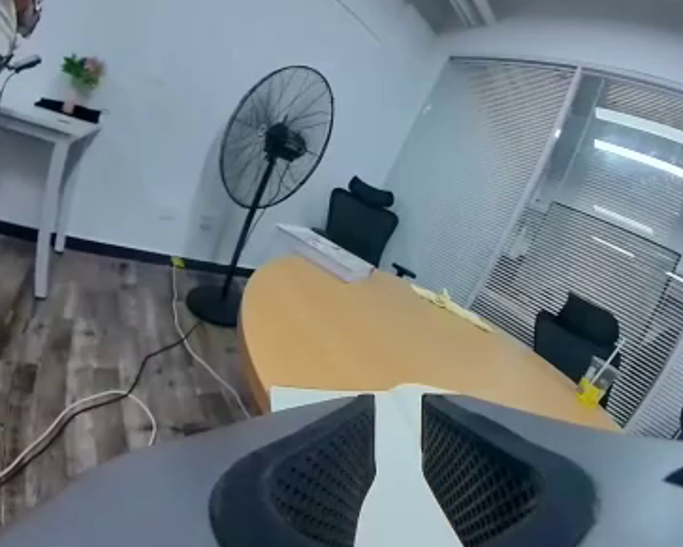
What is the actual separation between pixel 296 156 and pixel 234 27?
3.020 feet

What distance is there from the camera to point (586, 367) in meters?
0.894

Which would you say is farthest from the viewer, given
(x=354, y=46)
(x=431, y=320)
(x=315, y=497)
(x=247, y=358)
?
(x=354, y=46)

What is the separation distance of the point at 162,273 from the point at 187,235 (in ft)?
0.945

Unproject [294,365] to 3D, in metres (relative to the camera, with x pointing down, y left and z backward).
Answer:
(0.109, 0.057, -0.335)

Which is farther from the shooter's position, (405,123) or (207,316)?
(405,123)

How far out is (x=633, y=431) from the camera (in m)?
0.818

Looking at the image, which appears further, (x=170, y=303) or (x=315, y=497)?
(x=170, y=303)

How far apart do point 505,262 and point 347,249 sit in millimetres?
998

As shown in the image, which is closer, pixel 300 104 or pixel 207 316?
pixel 300 104

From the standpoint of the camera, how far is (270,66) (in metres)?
1.547

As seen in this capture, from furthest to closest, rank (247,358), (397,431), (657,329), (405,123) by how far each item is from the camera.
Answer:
(405,123) → (657,329) → (247,358) → (397,431)

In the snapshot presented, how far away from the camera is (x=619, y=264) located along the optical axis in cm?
100.3

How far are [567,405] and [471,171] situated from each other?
1549 mm

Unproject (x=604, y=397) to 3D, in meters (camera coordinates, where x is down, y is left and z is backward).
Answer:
(0.564, -1.089, -0.843)

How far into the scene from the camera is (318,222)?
7.231 feet

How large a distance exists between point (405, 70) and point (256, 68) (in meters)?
1.221

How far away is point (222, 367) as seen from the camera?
4.148ft

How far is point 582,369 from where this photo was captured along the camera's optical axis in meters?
0.894

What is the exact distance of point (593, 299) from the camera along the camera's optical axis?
108.9cm

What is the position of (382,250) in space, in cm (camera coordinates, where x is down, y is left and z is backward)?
(-15.6, -28.3, -194.3)

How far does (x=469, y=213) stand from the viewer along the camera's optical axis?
1629 mm

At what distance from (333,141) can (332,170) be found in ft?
0.691
